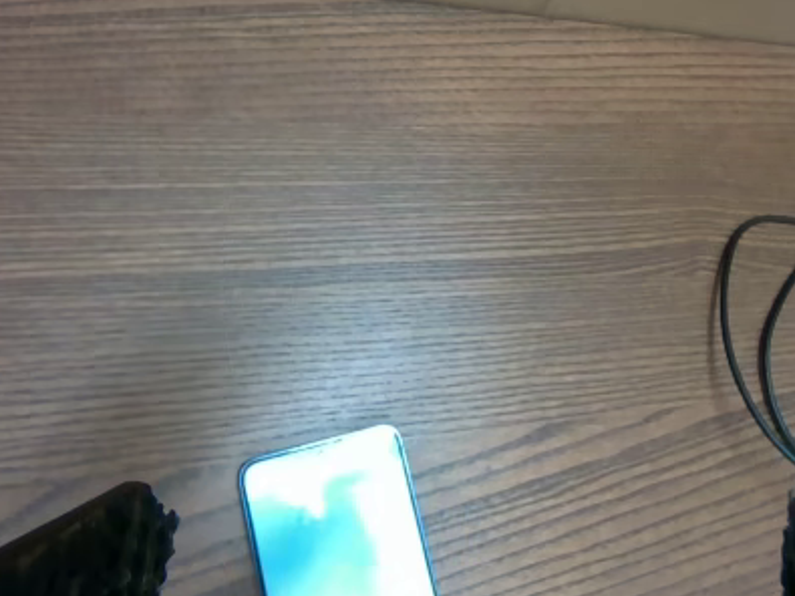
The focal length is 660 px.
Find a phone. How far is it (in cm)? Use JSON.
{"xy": [331, 508], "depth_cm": 30.1}
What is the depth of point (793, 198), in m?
0.457
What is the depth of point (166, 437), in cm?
29.4
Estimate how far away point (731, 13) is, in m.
0.448
